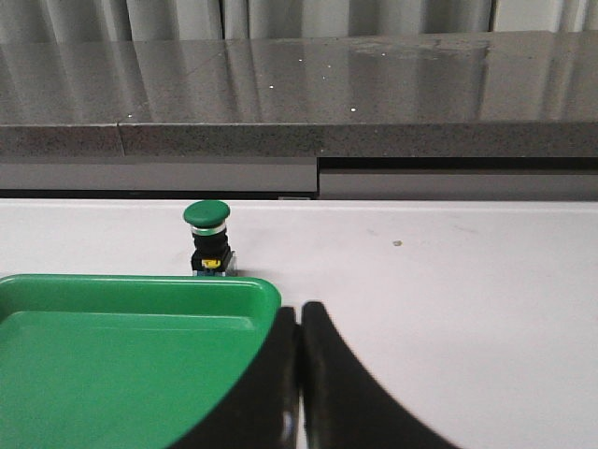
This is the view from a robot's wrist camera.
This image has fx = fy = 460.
Question: Teleop check — nudging the hand 200 mm forward, would it still be short of the green button near <204, 214>?
Answer: Yes.

Question: How far is the green button near <204, 214> displaced sideways from the gripper fingers? Tell me briefly.
Answer: 80 mm to the left to line up with the green button near <204, 214>.

